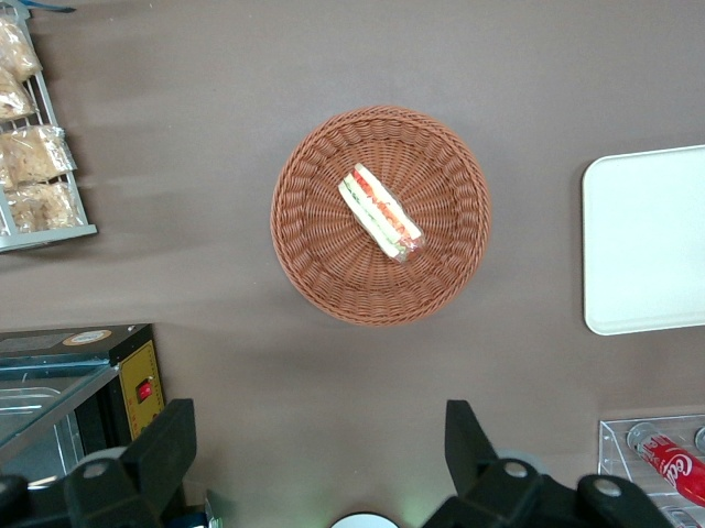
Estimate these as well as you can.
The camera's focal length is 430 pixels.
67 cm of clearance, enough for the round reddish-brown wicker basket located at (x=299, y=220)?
Yes
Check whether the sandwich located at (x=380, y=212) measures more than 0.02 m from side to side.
Yes
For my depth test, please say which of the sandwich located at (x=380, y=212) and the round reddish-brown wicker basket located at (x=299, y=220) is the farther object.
round reddish-brown wicker basket
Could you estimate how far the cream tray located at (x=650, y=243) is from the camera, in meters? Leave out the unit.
0.624
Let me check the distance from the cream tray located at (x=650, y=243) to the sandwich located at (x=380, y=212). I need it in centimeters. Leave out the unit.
41.5
